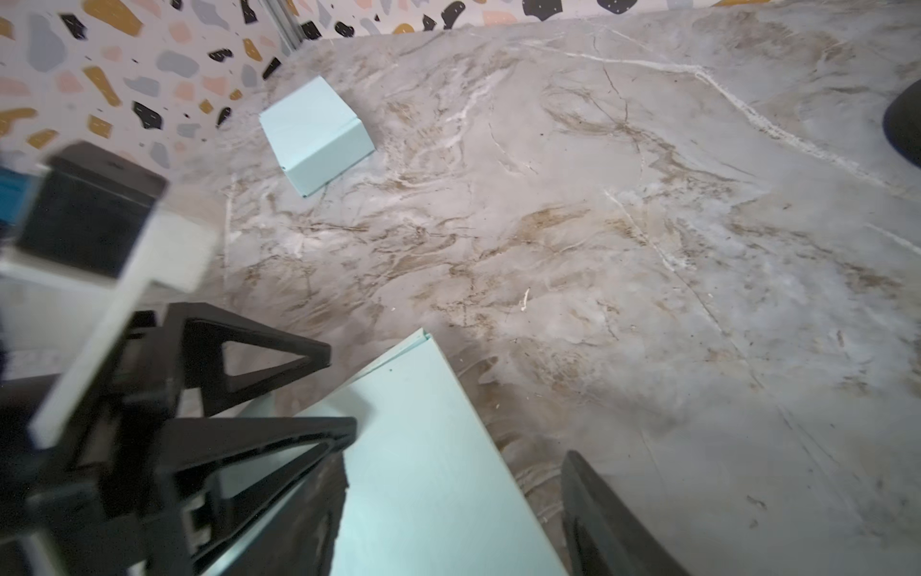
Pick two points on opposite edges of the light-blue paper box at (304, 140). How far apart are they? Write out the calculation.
Actual span ≈ 10.1 cm
Endpoints: (277, 159), (351, 109)
Apparent span = sqrt((351 - 277)^2 + (159 - 109)^2) = 89 px
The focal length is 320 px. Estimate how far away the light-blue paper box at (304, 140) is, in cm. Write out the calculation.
Depth = focal length * actual span / apparent span = 320 * 10.1 / 89 = 36.3 cm
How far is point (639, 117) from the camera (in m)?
0.31
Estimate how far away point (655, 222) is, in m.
0.25
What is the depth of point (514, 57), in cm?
42.2
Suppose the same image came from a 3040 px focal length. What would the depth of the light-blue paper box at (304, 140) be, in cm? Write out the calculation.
Depth = focal length * actual span / apparent span = 3040 * 10.1 / 89 = 345.0 cm
